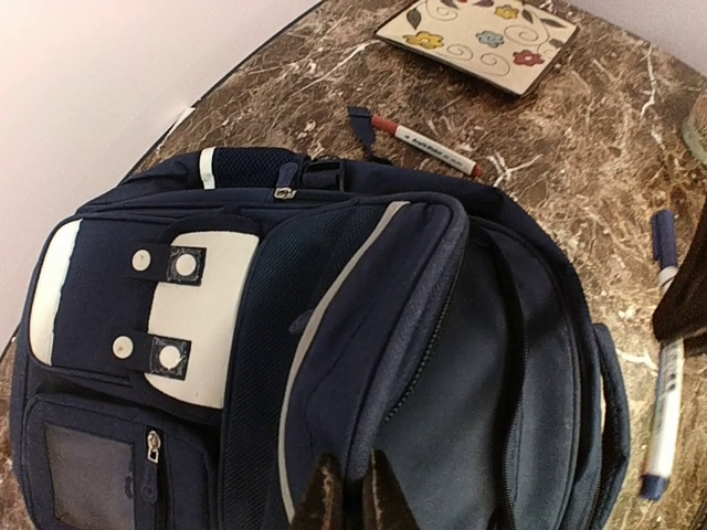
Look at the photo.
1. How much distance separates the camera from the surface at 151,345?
21.4 cm
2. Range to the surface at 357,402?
8.7 cm
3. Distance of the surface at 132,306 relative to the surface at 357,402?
19.9 cm
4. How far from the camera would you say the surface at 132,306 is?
22.5 cm
